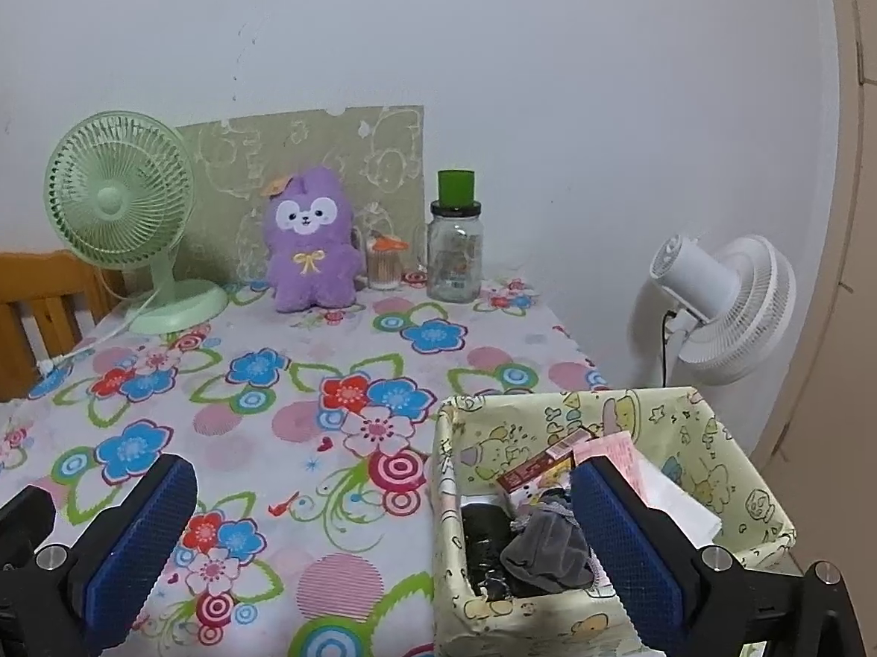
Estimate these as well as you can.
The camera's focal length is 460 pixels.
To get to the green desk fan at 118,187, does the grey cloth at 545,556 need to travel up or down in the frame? up
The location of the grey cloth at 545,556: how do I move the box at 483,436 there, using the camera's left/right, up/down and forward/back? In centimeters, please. right 2.0 centimeters, down 5.1 centimeters and back 8.1 centimeters
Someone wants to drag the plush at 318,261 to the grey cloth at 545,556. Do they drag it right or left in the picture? right
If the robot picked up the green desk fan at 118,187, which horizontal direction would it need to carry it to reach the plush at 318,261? right
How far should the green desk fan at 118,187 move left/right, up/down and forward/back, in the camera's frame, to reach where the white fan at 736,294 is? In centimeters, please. right 93.3 centimeters, down 11.5 centimeters and forward 13.9 centimeters
